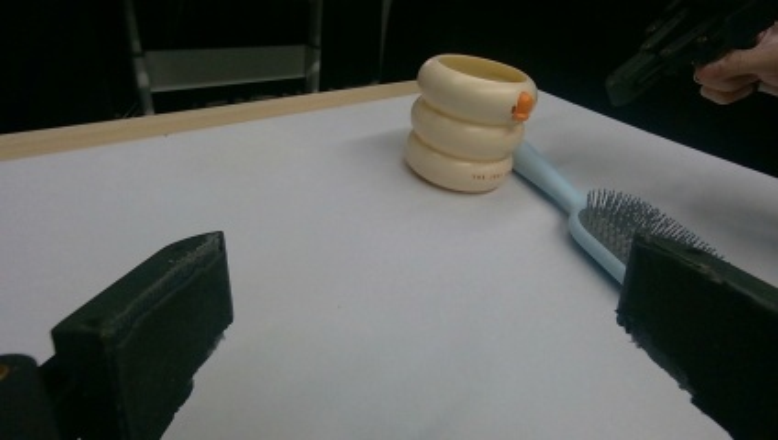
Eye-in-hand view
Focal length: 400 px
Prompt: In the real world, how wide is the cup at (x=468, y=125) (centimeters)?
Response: 9.4

